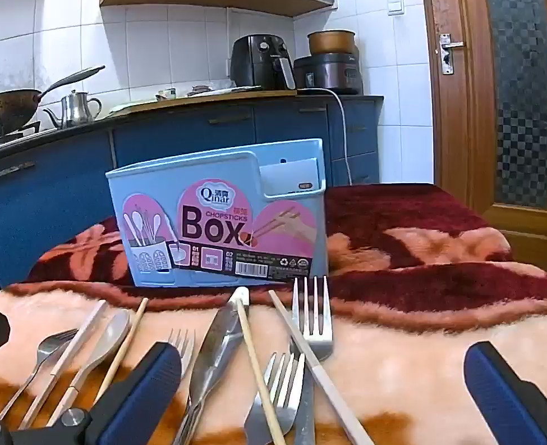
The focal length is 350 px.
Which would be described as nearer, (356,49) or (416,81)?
(416,81)

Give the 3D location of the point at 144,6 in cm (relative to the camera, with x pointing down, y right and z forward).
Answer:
(-91.2, -57.6, 118.0)

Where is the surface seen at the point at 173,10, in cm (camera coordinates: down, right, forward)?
(-93.0, -47.2, 127.2)

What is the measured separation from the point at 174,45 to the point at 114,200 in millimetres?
1312

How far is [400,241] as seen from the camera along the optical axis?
32.1 centimetres

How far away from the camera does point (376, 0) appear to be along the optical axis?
4.492 ft

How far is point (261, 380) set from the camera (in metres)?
0.16

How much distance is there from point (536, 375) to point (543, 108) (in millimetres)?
1348

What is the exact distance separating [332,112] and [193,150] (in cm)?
64.9

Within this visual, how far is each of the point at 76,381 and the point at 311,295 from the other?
173 mm

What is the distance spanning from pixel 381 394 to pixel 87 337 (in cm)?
21.1

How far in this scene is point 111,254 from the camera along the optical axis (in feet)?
1.27

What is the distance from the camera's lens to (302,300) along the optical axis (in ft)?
0.79

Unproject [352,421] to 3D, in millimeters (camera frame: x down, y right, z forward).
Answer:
(84, 31, 125)

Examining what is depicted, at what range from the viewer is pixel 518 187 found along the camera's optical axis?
3.738 feet

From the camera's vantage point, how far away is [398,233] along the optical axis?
1.103 ft

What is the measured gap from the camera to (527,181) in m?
1.11

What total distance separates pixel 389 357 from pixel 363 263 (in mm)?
149

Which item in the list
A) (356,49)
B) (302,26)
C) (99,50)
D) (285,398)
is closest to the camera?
(285,398)

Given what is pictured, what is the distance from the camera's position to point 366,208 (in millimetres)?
434

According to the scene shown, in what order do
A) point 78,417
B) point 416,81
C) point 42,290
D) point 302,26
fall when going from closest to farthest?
point 78,417 → point 42,290 → point 416,81 → point 302,26
